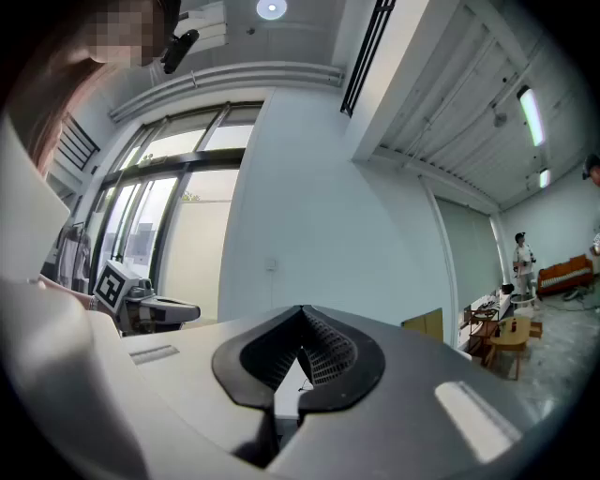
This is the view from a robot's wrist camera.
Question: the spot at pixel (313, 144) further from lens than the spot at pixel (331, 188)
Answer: Yes

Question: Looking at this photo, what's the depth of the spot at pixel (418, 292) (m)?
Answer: Close to 1.05 metres.

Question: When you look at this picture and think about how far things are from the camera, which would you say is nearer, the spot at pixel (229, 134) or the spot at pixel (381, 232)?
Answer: The closer one is the spot at pixel (381, 232).

